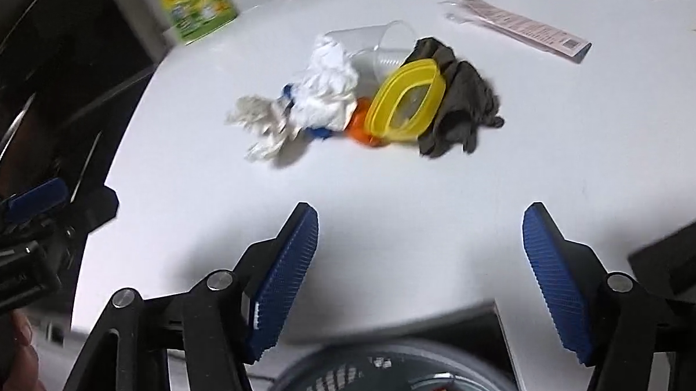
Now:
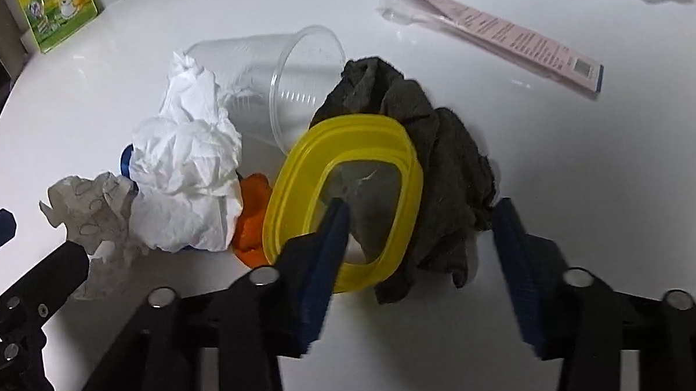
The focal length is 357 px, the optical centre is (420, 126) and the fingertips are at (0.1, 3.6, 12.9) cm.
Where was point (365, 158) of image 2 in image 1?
[423, 84]
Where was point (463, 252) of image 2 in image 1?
[467, 132]
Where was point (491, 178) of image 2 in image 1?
[489, 97]
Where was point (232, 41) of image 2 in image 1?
[348, 30]
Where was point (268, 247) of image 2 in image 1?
[367, 128]
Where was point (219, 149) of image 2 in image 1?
[345, 79]
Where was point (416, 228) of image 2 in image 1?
[438, 110]
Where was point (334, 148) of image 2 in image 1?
[407, 81]
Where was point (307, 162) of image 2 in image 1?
[392, 88]
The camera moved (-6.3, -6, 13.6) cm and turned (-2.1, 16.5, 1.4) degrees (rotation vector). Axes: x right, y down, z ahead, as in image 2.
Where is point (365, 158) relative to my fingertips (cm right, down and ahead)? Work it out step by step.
Same point in image 1: (423, 84)
Lens distortion: small
With the camera's turn undone = (423, 84) rotated by (2.1, -16.5, -1.4) degrees = (316, 70)
Shift in y = 70 - 158 = -88 px
Pixels from centre = 70 - 126 = -56 px
Depth = (focal length * move down - pixels from centre * move ahead) / shift = (357 * (-6) - (-56) * 13.6) / (-88) = (-2142 - (-761.6)) / (-88) = -1380.4 / (-88) = 15.7 cm
Right of the camera = (x - centre x) * depth / focal length = (365 - 420) * 15.7 / 357 = -2.4 cm
Down from the camera = (y - centre y) * depth / focal length = (158 - 126) * 15.7 / 357 = 1.4 cm
Offset = (right, down, depth) - fingertips = (-2.4, 1.4, 15.7) - (0.1, 3.6, 12.9) = (-2.5, -2.2, 2.8) cm
Would closing now pinch that exact spot? no
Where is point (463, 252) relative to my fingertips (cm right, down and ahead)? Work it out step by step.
Same point in image 1: (467, 132)
Lens distortion: small
With the camera's turn undone = (467, 132) rotated by (2.1, -16.5, -1.4) degrees = (363, 119)
Shift in y = 119 - 252 = -133 px
Pixels from centre = 119 - 126 = -7 px
Depth = (focal length * move down - pixels from centre * move ahead) / shift = (357 * (-6) - (-7) * 13.6) / (-133) = (-2142 - (-95.2)) / (-133) = -2046.8 / (-133) = 15.4 cm
Right of the camera: about 1.9 cm
Down from the camera: about 5.6 cm
Offset = (right, down, depth) - fingertips = (1.9, 5.6, 15.4) - (0.1, 3.6, 12.9) = (1.8, 2.0, 2.5) cm
Would closing now pinch that exact spot? no
